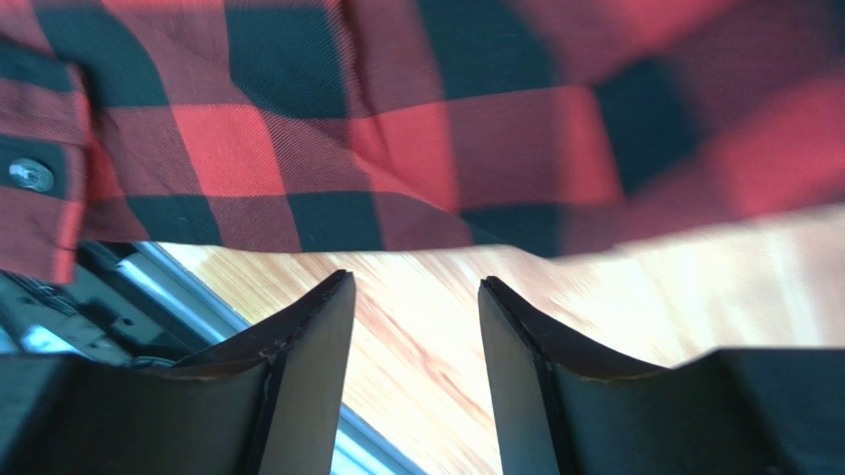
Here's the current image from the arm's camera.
Seen from the wrist camera, should the robot steer its gripper left or right to approach the buttoned cuff?
left
Should the operator aim the camera further left or right to push the buttoned cuff out of the frame sooner?
right
